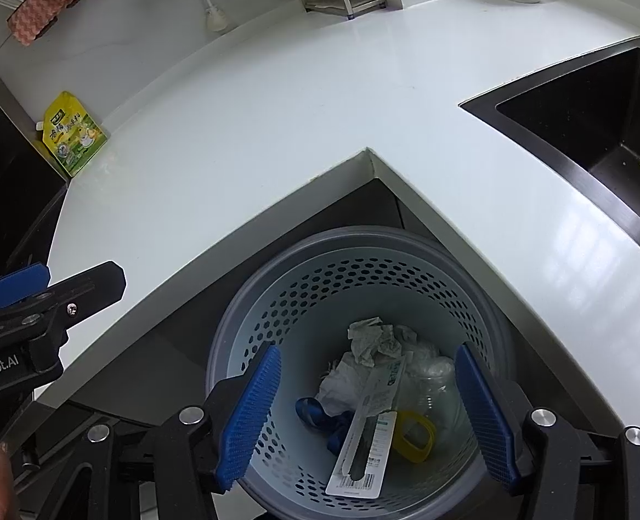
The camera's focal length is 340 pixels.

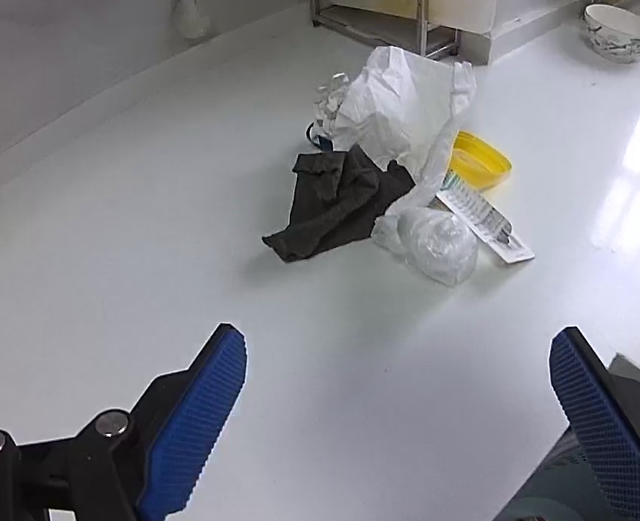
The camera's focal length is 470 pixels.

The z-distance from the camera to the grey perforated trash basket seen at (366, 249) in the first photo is 31.3cm.
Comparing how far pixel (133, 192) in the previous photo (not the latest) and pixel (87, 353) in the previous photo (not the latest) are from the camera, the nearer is pixel (87, 353) in the previous photo (not the latest).
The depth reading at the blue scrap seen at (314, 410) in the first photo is 38.4cm.
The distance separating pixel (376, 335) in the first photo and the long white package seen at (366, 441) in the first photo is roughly 14.4cm.
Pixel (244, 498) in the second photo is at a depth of 26.6cm.
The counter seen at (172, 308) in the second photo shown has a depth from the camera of 35.9cm.
